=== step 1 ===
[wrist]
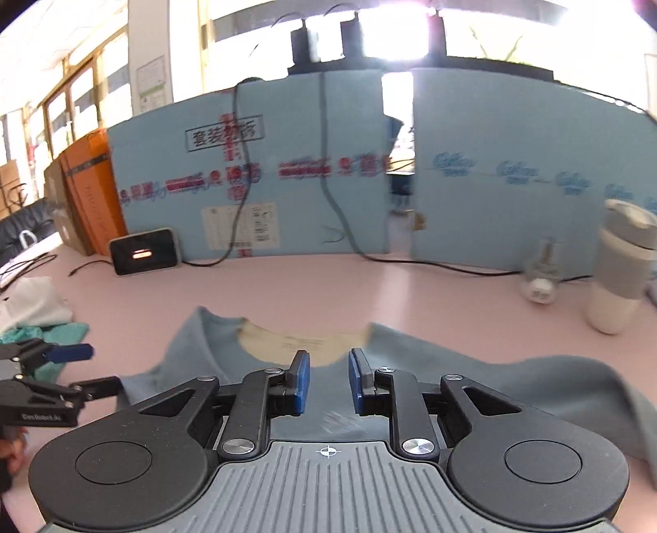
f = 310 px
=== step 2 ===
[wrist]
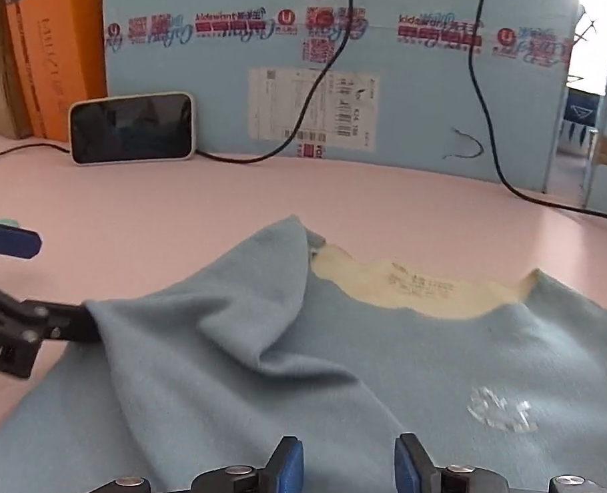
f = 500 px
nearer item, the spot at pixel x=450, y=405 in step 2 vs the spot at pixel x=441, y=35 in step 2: The spot at pixel x=450, y=405 in step 2
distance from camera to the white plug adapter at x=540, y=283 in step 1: 31.0 cm
